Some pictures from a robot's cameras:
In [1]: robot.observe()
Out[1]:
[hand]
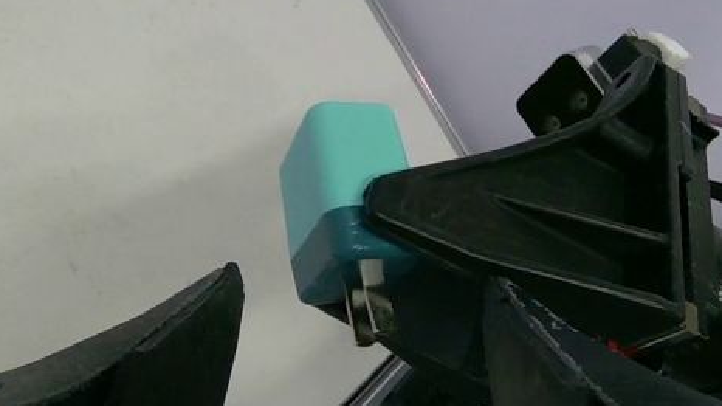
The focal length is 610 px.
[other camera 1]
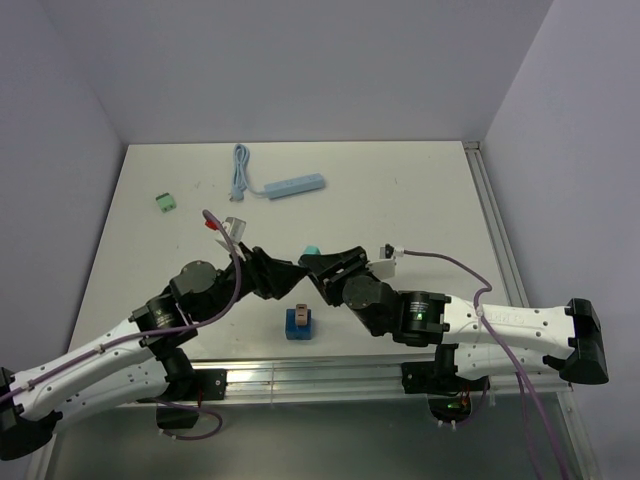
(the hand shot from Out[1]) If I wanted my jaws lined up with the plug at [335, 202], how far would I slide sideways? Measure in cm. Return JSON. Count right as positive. {"right_cm": -0.7}
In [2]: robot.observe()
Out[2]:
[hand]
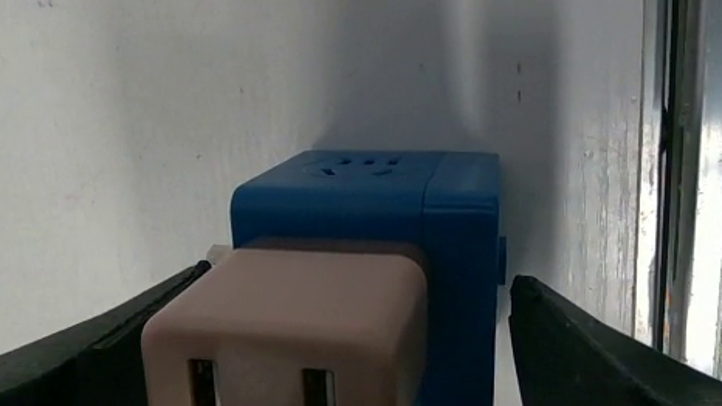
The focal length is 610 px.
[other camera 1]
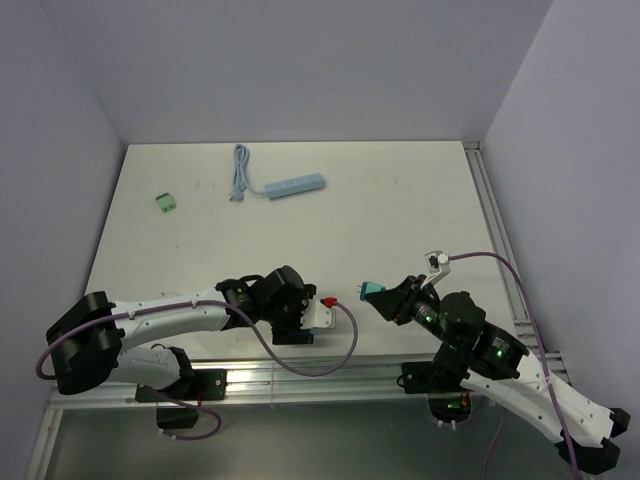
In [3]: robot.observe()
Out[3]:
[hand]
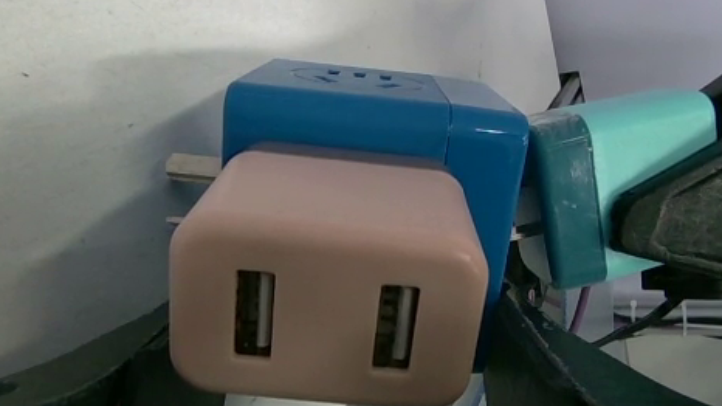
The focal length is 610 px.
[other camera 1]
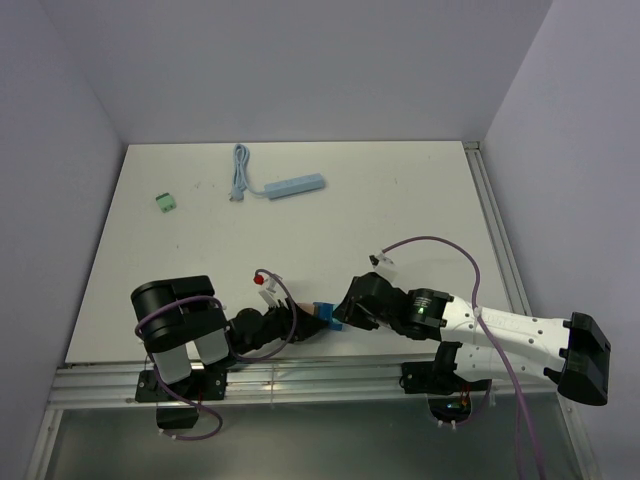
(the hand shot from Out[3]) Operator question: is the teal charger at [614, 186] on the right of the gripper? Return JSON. {"estimate": true}
